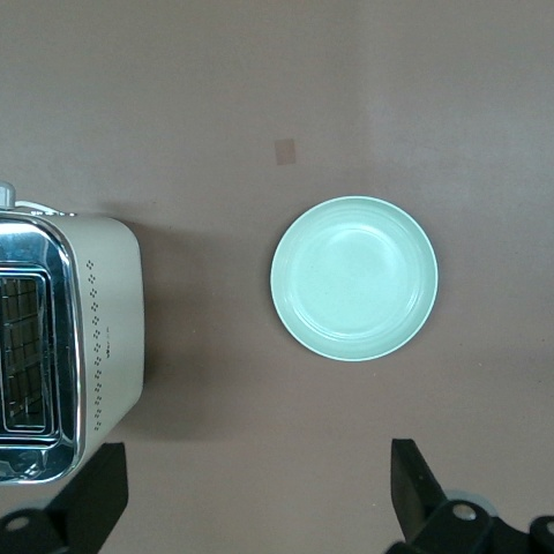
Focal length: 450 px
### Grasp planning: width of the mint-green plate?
19.8 cm.

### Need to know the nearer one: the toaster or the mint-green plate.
The toaster.

